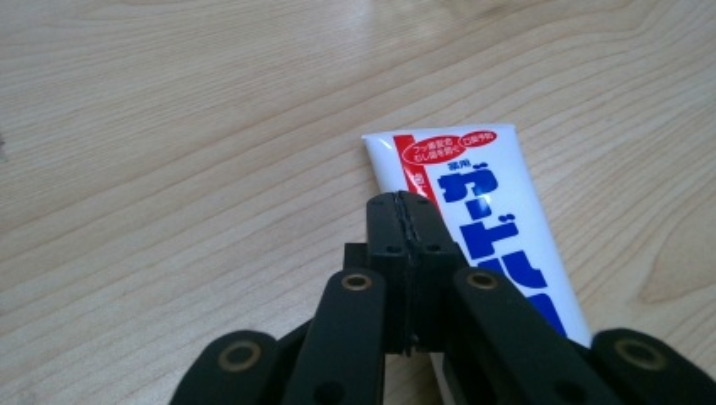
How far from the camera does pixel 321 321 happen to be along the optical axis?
6.1cm

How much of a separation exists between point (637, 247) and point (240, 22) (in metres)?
0.20

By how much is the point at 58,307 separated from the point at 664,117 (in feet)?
0.81

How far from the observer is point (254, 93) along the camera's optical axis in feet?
0.53

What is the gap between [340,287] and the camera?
7.0cm

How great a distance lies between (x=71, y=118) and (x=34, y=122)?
15mm

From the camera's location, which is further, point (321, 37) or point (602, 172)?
point (321, 37)

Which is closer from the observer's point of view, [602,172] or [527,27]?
[602,172]

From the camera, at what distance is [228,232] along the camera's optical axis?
0.437 feet

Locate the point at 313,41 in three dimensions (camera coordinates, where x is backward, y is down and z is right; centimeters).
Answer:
(-17.4, -7.7, -2.1)

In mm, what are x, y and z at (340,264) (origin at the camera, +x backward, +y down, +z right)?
(-129, 21, -6)

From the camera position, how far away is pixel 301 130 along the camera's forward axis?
153mm

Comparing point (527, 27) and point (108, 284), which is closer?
point (108, 284)

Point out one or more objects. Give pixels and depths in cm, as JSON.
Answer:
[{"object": "tube", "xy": [488, 210], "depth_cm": 12.6}]

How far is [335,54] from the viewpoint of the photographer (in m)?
0.17

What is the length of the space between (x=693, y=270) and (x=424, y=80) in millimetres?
125

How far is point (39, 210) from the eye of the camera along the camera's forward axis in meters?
0.14

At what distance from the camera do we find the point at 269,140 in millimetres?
150
